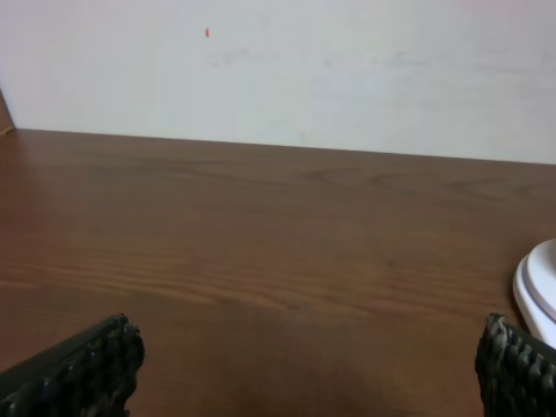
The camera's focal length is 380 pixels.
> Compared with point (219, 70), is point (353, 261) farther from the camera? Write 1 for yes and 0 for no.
0
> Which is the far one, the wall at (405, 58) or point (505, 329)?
The wall at (405, 58)
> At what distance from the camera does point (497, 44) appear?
19.5 inches
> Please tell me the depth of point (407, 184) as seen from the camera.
20.0 inches
